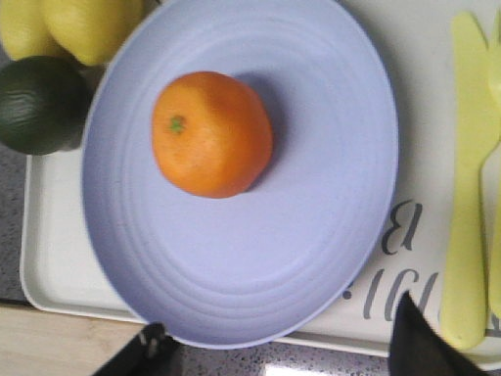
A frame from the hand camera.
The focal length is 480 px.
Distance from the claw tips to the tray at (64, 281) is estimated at 12 inches.
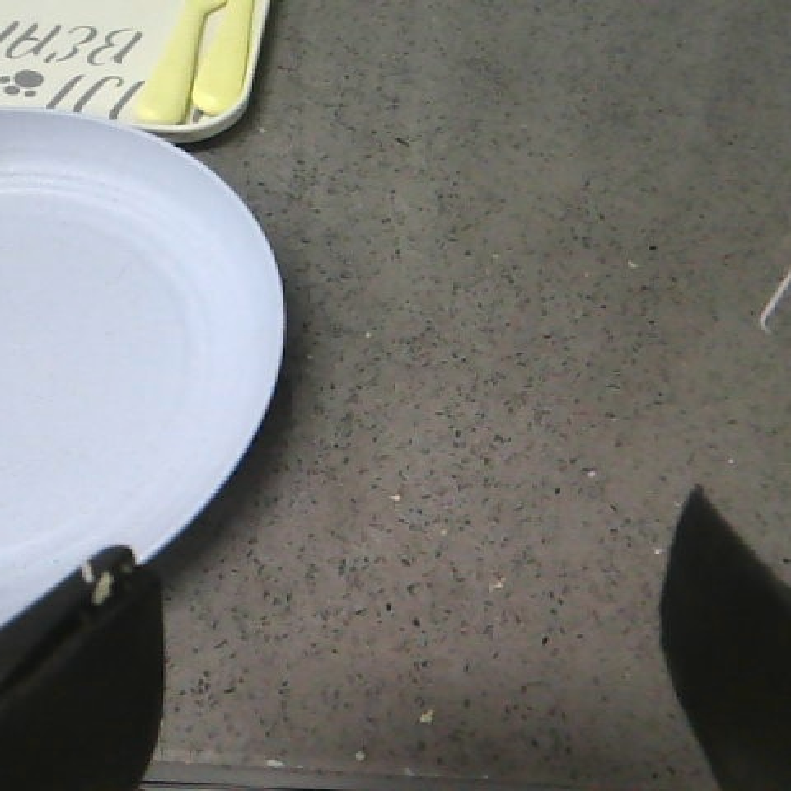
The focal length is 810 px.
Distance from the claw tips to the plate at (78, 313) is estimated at 10 inches.
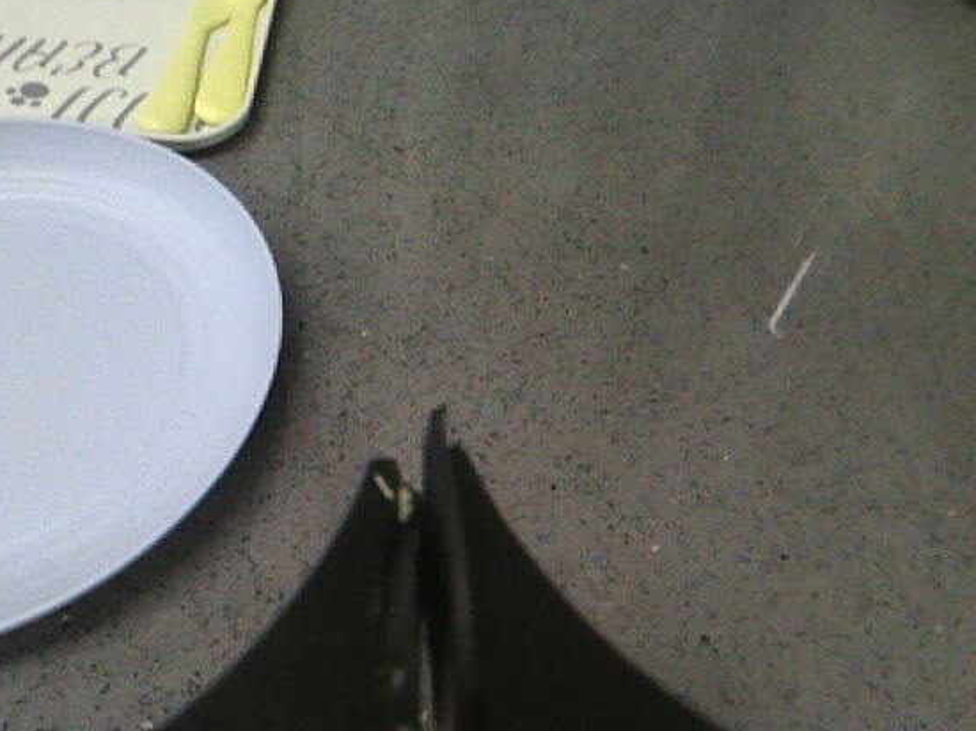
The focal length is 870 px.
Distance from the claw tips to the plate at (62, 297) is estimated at 11 inches.
